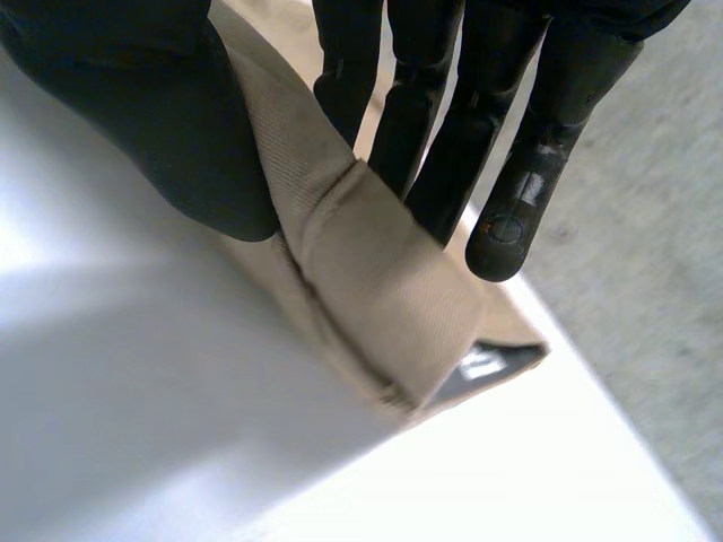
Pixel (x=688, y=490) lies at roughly 0.557 m from the camera.
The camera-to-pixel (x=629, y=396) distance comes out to 0.578 m.
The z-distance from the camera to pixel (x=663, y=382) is 0.558 m.
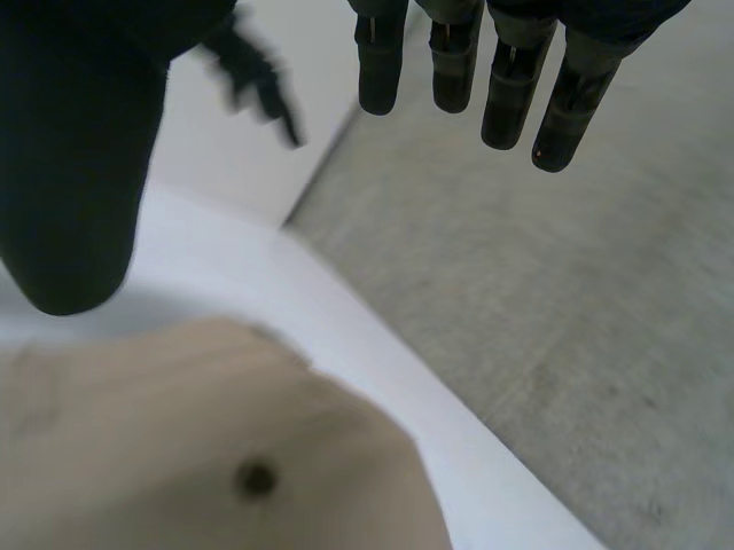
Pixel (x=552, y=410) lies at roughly 0.600 m from the camera.
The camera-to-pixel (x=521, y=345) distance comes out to 0.641 m.
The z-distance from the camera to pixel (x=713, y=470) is 0.491 m.
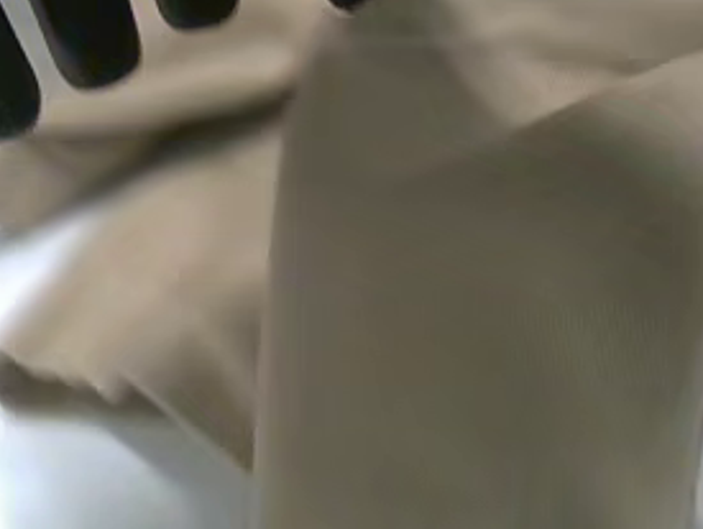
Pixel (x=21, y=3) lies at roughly 0.644 m from the camera.
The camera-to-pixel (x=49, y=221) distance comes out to 0.519 m.
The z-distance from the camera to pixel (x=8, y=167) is 0.527 m.
